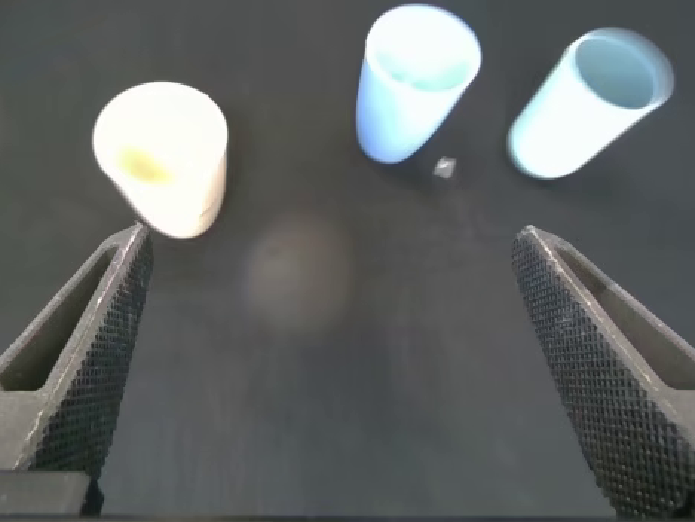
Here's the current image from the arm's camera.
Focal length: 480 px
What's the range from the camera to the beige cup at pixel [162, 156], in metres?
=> 0.349 m.
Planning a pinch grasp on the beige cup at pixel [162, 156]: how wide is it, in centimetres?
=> 7.7 cm.
